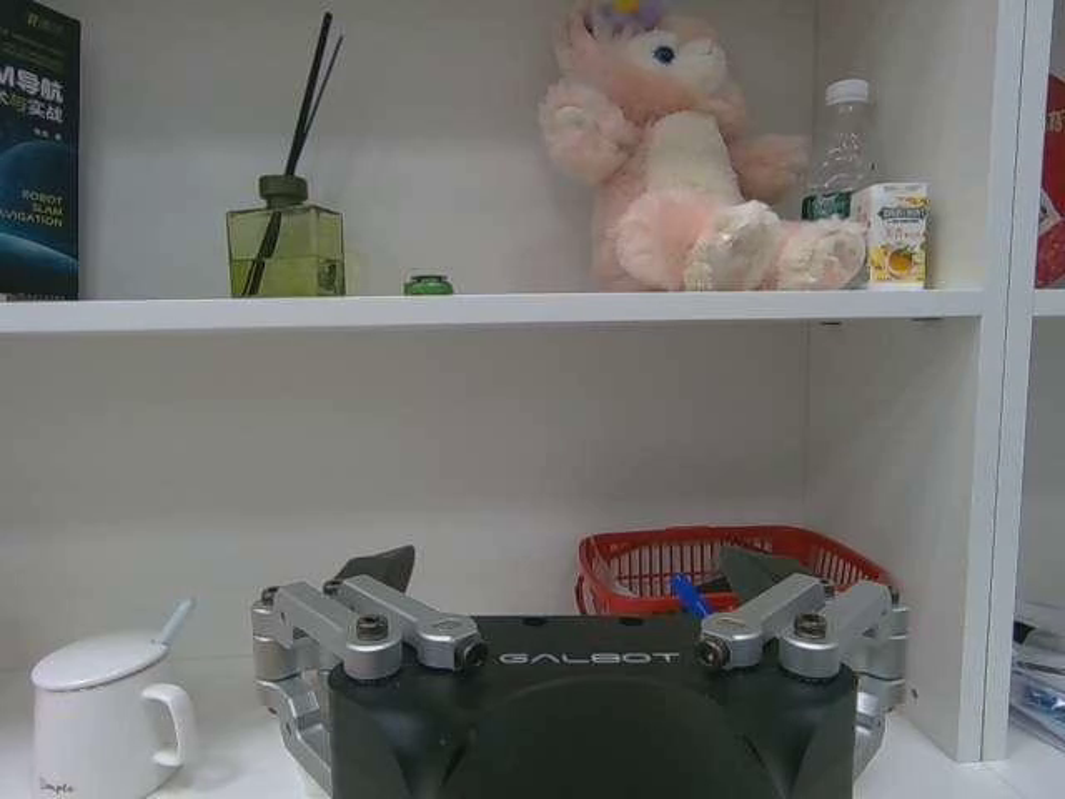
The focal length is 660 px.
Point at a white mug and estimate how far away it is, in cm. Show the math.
Location: (100, 708)
Endpoints: (36, 701), (189, 698)
Size in pixels = sqrt((189 - 36)**2 + (701 - 698)**2) = 153 px
Real size ~ 9.9 cm
Depth = focal length * real size / size in pixels = 660 * 9.9 / 153 = 42.7 cm
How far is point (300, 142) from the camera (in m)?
0.57
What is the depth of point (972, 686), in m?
0.47
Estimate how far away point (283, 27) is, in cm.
60.4
